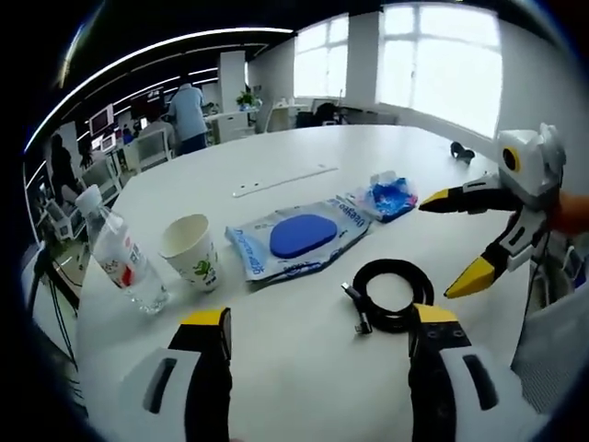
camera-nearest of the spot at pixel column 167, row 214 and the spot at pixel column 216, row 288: spot at pixel column 216, row 288
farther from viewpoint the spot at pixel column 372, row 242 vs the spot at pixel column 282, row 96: spot at pixel column 282, row 96
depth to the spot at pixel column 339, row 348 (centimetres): 17.2
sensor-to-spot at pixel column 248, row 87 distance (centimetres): 464.6
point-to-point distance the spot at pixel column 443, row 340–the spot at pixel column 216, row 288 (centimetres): 24.7
